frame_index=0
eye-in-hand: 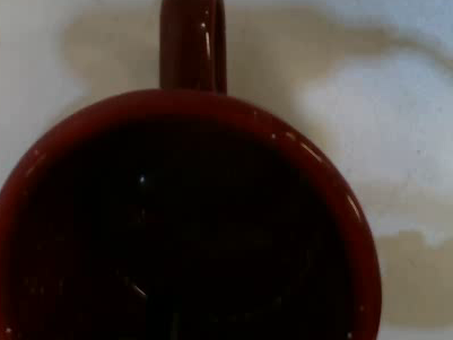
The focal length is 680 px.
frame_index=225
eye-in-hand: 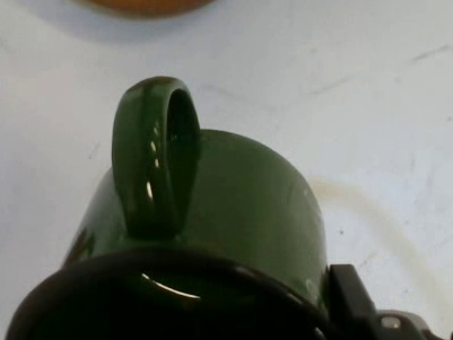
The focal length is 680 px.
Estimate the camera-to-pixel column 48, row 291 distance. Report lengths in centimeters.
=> The camera is 13.5 centimetres from pixel column 48, row 291.
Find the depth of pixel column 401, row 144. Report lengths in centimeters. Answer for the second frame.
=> Pixel column 401, row 144 sits about 35.6 centimetres away.
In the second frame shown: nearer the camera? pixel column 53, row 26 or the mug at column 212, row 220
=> Looks like the mug at column 212, row 220.
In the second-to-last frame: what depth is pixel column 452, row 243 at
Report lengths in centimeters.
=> I'd estimate 25.0 centimetres.
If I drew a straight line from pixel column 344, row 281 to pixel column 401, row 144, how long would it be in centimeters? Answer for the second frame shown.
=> My estimate is 20.2 centimetres.
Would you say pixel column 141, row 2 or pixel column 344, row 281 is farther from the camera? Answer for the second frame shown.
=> Pixel column 141, row 2 is deeper.
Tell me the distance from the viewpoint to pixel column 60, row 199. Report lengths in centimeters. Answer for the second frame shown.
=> Maybe 36.3 centimetres.
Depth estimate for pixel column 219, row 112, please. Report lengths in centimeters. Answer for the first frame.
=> Its depth is about 15.9 centimetres.
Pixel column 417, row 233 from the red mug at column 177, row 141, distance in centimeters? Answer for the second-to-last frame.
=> approx 9.3 centimetres
